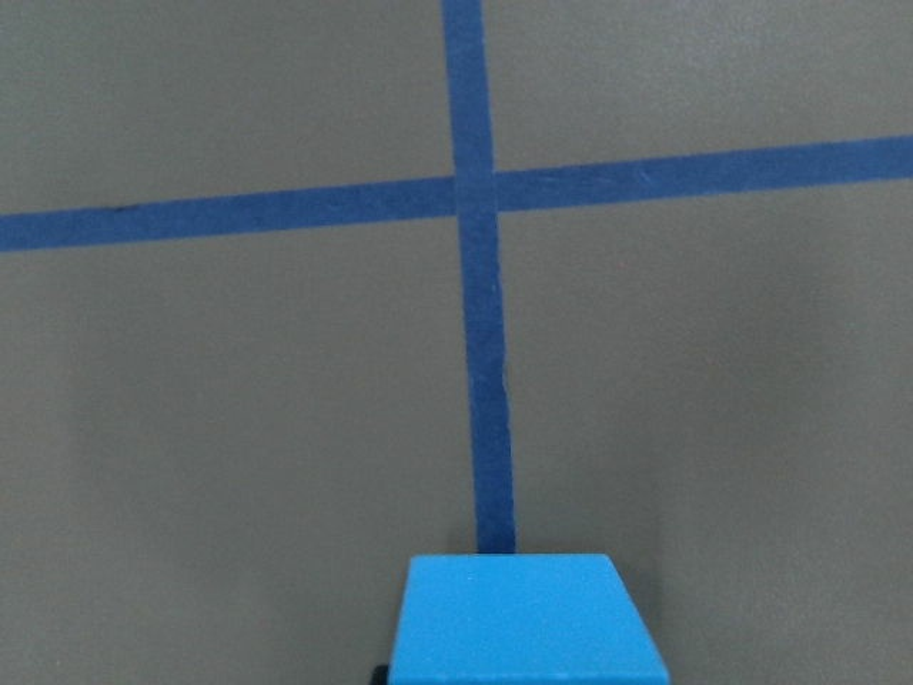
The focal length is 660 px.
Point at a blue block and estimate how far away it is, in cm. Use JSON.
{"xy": [518, 620], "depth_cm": 11.7}
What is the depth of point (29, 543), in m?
0.181
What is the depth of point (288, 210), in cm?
17.1
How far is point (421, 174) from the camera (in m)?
0.168
